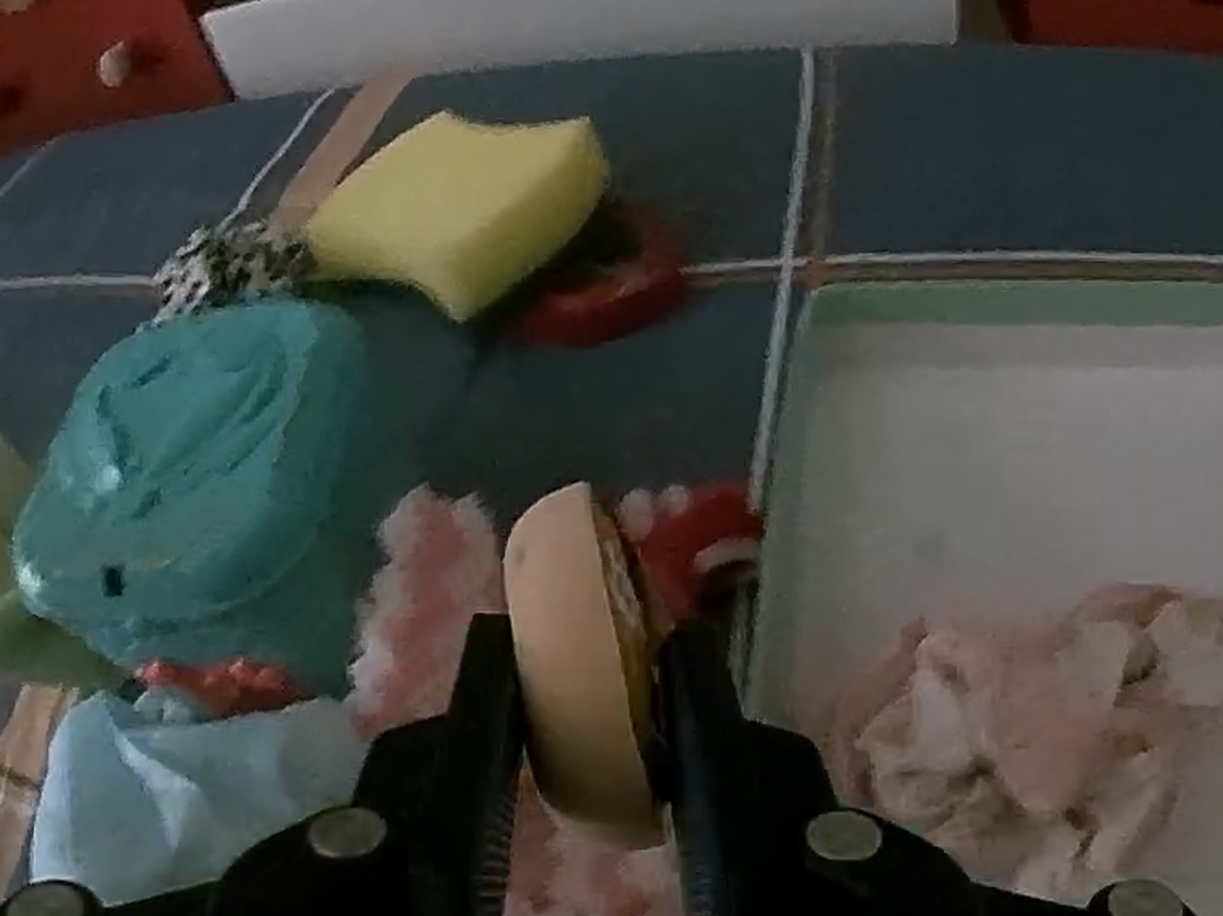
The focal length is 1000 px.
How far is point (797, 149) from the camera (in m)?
0.36
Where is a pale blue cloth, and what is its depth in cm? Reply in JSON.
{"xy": [150, 773], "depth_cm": 17.9}
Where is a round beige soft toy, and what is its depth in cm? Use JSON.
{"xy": [573, 665], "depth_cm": 10.6}
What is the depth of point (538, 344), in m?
0.32
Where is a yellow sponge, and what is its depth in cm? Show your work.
Pixel: (459, 199)
Endpoints: (366, 281), (580, 118)
Span in pixels = √((580 − 366)² + (281 − 118)²) = 269 px
Physical span ≈ 8.9 cm
Depth = focal length × physical span / span in pixels = 1000 × 8.9 / 269 = 33.1 cm
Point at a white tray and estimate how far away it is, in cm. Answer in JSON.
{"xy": [1177, 374], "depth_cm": 24.3}
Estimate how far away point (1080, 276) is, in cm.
28.5
